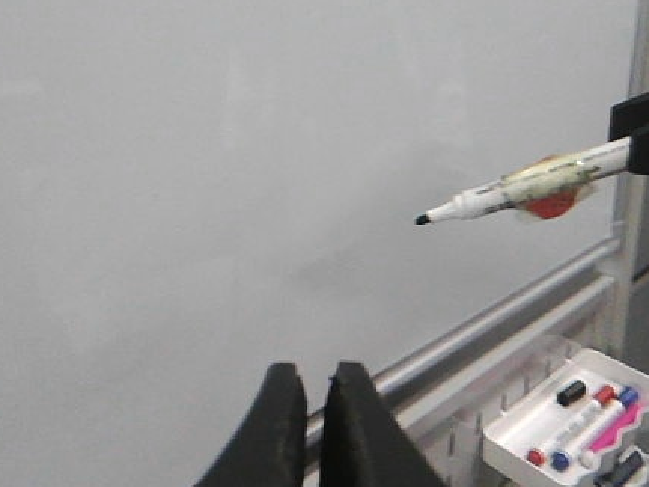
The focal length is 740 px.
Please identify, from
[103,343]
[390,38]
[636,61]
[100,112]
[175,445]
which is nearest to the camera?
[100,112]

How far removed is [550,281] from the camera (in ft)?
2.200

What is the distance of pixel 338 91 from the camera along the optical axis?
0.409m

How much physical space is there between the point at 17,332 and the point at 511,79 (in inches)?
14.88

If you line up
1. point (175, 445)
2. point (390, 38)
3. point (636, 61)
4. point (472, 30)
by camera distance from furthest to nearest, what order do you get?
point (636, 61), point (472, 30), point (390, 38), point (175, 445)

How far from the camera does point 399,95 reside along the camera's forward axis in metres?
0.448

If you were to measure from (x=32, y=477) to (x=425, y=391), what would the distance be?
1.049 feet

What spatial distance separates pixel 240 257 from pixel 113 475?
122 mm

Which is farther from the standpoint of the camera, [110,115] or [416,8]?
[416,8]

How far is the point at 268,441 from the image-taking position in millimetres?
88

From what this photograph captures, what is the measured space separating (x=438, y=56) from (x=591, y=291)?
1.257ft

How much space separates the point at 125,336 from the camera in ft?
1.148

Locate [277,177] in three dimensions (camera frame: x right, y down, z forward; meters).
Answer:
(-0.025, -0.035, 0.392)

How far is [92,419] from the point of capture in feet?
1.148

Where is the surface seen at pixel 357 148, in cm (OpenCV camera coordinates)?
(1.9, -5.6, 43.3)

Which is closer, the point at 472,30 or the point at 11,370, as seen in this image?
the point at 11,370

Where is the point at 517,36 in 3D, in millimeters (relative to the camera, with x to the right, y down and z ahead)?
(137, -147, 524)

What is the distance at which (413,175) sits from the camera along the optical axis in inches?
18.90

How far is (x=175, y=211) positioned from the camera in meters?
0.350

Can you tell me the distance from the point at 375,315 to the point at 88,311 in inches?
8.39

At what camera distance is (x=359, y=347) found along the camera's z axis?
48.8 cm

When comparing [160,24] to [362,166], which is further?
[362,166]

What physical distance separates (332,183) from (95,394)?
17.0 centimetres
